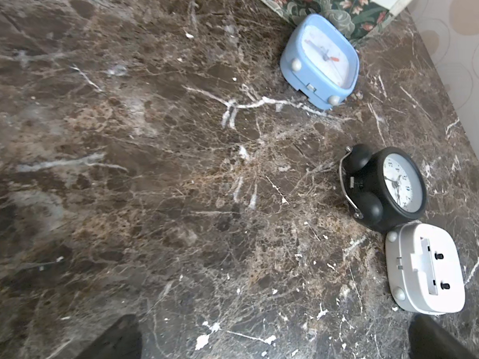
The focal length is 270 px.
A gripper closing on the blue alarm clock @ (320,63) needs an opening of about 3.6 in.
